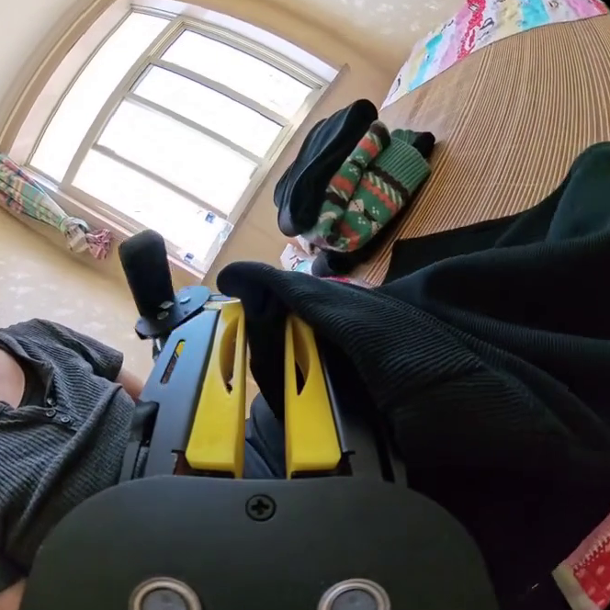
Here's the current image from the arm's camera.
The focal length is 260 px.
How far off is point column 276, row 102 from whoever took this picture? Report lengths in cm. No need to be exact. 158 cm
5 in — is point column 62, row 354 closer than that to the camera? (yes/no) no
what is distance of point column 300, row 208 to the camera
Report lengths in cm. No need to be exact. 47 cm
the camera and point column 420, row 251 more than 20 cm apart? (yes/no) yes
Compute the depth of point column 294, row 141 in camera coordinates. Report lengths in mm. 1530 mm
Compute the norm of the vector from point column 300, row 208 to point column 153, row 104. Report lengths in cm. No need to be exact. 190 cm
